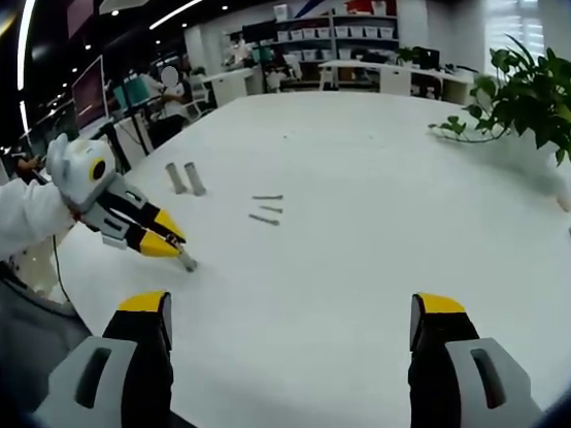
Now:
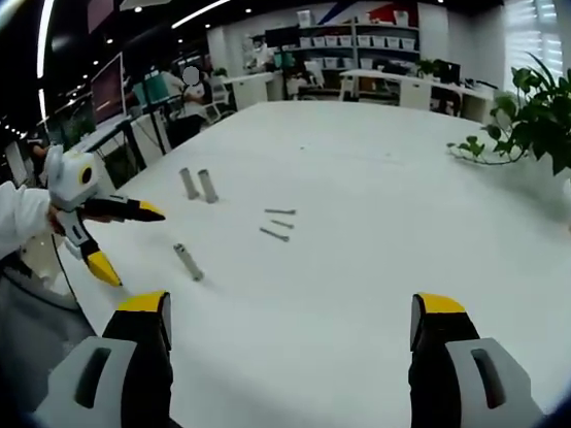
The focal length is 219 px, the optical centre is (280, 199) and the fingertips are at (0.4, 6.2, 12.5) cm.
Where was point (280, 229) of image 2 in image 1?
[269, 214]
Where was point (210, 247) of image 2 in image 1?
[202, 237]
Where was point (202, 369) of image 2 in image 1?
[204, 370]
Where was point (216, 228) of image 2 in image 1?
[206, 219]
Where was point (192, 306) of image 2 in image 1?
[188, 298]
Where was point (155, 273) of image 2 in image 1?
[149, 268]
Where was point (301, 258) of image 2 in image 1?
[292, 241]
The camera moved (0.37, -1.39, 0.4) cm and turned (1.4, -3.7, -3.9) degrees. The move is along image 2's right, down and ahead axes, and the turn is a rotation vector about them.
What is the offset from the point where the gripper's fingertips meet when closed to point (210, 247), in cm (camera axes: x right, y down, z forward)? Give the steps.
Match in image 1: (202, 237)
Lens distortion: small
With the camera's turn undone = (202, 237) rotated by (-1.4, 3.7, 3.9) degrees = (215, 237)
Parallax in y = 237 − 247 = -10 px
Pixels from centre = 237 − 199 = 38 px
Depth = (focal length × move down − pixels from centre × move ahead) / parallax = (219 × (-1.39) − 38 × 0.4) / (-10) = (-304.41 − 15.2) / (-10) = -319.61 / (-10) = 32.0 cm
Right of the camera ≈ -10.7 cm
Down from the camera ≈ 7.2 cm
Offset = (right, down, depth) − fingertips = (-10.7, 7.2, 32.0) − (0.4, 6.2, 12.5) = (-11.1, 1.0, 19.5) cm
Is that point where the fingertips would close? no
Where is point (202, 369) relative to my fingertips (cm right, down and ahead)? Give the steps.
Match in image 1: (204, 370)
Lens distortion: too large to triangulate
Depth ≈ 16.7 cm
Right of the camera ≈ -8.2 cm
Down from the camera ≈ 17.7 cm
Offset = (right, down, depth) − fingertips = (-8.2, 17.7, 16.7) − (0.4, 6.2, 12.5) = (-8.6, 11.5, 4.2) cm
Is that point where the fingertips would close? no
